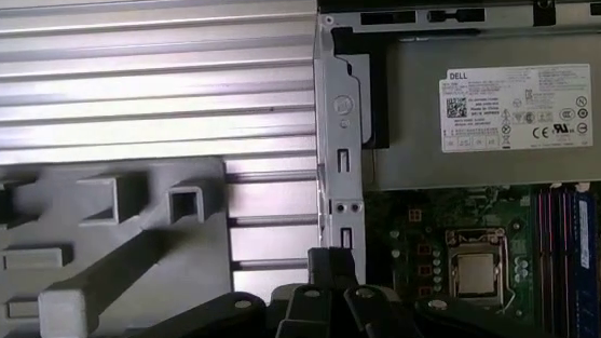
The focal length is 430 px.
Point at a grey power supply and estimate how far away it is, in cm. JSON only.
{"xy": [490, 118], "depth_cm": 21.8}
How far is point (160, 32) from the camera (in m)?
0.377
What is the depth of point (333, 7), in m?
0.207
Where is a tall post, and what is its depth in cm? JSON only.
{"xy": [90, 300], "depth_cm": 24.6}
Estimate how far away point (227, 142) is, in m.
0.378
